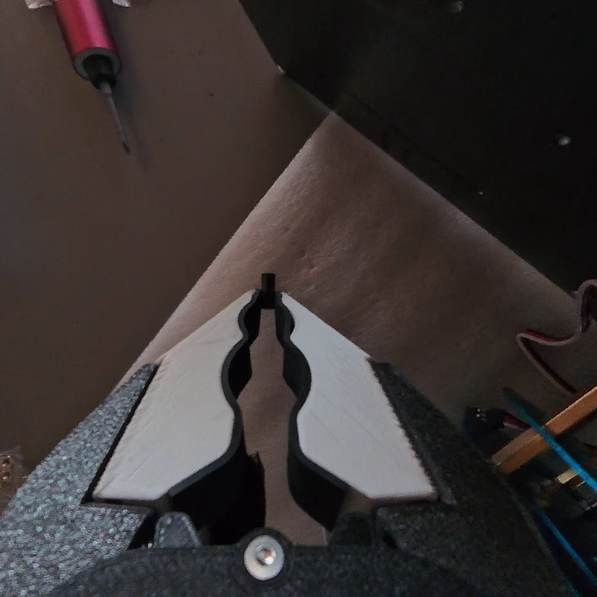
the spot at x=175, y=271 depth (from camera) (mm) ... 165
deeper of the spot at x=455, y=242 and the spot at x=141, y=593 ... spot at x=455, y=242
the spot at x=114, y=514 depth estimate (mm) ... 55
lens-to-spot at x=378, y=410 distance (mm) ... 81
